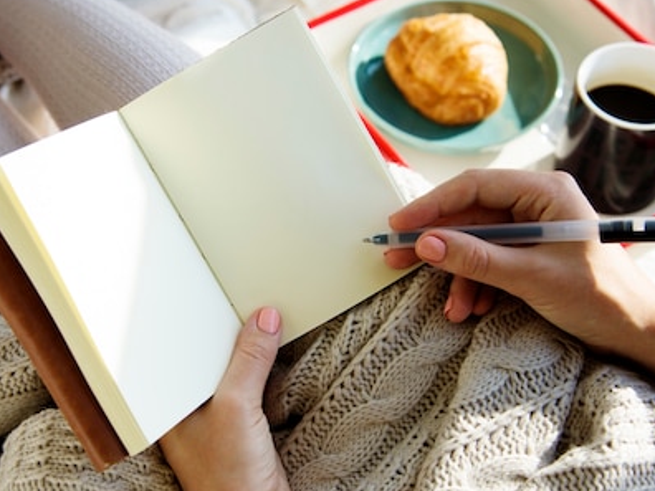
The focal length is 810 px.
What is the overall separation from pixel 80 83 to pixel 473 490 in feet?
1.63

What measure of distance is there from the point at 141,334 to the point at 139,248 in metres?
0.05

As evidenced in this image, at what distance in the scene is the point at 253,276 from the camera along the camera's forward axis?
535 mm

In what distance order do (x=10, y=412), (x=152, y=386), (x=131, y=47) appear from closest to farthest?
1. (x=152, y=386)
2. (x=10, y=412)
3. (x=131, y=47)

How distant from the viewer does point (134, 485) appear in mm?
520

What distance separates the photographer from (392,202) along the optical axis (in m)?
0.55

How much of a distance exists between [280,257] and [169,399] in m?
0.12

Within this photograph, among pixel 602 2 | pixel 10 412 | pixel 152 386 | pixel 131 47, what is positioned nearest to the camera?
pixel 152 386

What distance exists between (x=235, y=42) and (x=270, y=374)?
23cm

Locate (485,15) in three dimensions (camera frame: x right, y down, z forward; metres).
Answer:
(0.18, -0.26, 0.93)

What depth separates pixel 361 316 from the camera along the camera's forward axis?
549 mm

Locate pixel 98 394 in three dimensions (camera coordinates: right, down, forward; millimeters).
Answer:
(-129, 84, 446)

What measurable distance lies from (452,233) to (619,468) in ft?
0.56

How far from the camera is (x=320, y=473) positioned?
526 mm

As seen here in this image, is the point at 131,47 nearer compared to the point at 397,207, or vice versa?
the point at 397,207

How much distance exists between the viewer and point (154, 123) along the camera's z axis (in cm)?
52

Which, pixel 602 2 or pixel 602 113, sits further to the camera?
pixel 602 2

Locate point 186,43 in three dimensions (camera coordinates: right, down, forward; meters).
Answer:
(-0.15, -0.21, 0.83)

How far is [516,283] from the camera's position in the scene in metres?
0.53

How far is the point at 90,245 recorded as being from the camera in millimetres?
450

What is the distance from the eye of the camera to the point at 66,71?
747mm

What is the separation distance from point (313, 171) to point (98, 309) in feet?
0.58

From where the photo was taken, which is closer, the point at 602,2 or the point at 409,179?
the point at 409,179
